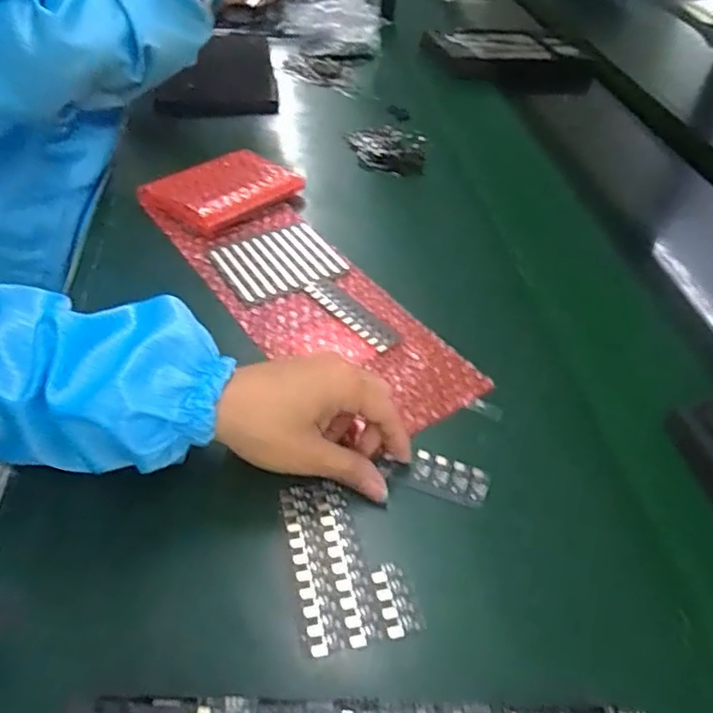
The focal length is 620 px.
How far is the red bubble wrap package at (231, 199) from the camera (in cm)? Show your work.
Edges: (137, 195), (304, 179)
Actual size: about 15.7 cm
Apparent size = sqrt((304 - 137)^2 + (195 - 179)^2) = 168 px
Distance = focal length * actual size / apparent size = 620 * 15.7 / 168 = 57.9 cm
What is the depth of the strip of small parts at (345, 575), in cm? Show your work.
Edges: (328, 483), (360, 647)
Actual size: about 9.3 cm
Apparent size = sqrt((360 - 328)^2 + (647 - 483)^2) = 167 px
Distance = focal length * actual size / apparent size = 620 * 9.3 / 167 = 34.5 cm
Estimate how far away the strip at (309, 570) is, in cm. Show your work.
Edges: (304, 484), (332, 653)
Actual size: about 9.4 cm
Apparent size = sqrt((332 - 304)^2 + (653 - 484)^2) = 171 px
Distance = focal length * actual size / apparent size = 620 * 9.4 / 171 = 34.1 cm
